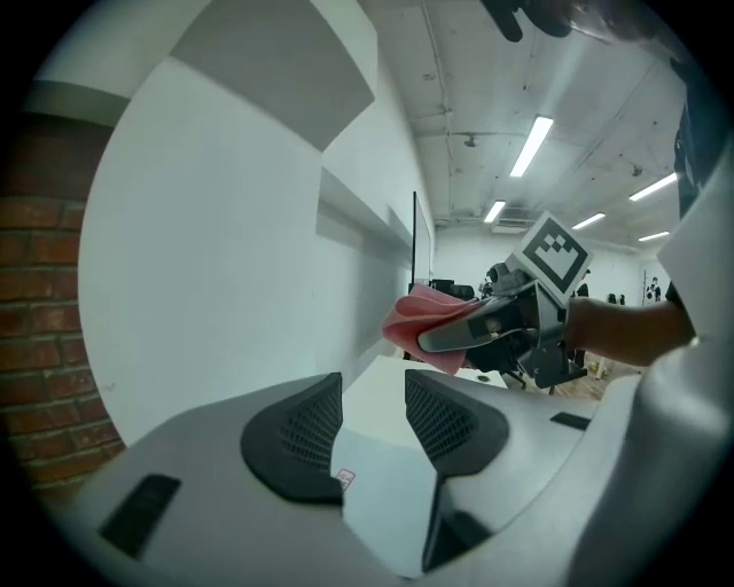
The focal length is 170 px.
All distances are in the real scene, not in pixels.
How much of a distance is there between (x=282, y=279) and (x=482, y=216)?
5488 millimetres

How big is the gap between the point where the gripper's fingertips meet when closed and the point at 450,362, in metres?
0.105

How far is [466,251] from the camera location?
15.343ft

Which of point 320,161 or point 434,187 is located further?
point 434,187

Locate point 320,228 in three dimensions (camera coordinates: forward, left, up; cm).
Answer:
(68.8, 20.1, 26.4)

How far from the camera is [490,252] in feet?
14.479

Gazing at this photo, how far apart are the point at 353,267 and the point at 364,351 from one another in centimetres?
59.0

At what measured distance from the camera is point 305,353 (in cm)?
38.3

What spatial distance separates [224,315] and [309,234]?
0.807 feet

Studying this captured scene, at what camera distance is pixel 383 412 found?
0.482 m

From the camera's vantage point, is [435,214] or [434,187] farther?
[435,214]

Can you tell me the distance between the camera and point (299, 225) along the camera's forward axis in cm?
35.0

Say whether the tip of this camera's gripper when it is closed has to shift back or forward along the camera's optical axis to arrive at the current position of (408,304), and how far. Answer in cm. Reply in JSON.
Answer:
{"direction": "forward", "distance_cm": 6.6}

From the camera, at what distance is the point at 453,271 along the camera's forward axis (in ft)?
15.692

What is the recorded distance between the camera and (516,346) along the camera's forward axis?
14.0 centimetres

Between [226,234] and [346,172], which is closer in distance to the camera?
[226,234]

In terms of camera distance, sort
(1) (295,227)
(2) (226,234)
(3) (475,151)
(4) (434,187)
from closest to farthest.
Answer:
(2) (226,234) → (1) (295,227) → (3) (475,151) → (4) (434,187)

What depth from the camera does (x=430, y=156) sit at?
2178 mm

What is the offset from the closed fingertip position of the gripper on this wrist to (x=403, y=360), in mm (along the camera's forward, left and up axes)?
(728, -167, -299)

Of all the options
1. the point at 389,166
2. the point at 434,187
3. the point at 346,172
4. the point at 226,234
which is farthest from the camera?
the point at 434,187

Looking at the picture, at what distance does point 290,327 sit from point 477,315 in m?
0.337

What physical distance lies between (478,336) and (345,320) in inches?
32.43

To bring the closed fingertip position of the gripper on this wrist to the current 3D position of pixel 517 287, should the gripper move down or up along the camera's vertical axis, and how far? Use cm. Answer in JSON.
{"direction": "up", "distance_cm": 5.7}

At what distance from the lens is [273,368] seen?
0.303 metres

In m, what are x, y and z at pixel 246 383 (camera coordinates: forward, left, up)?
(0.247, 0.217, -0.163)

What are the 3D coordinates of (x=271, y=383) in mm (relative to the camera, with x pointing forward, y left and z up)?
(295, 194, -184)

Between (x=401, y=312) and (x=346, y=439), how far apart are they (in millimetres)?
420
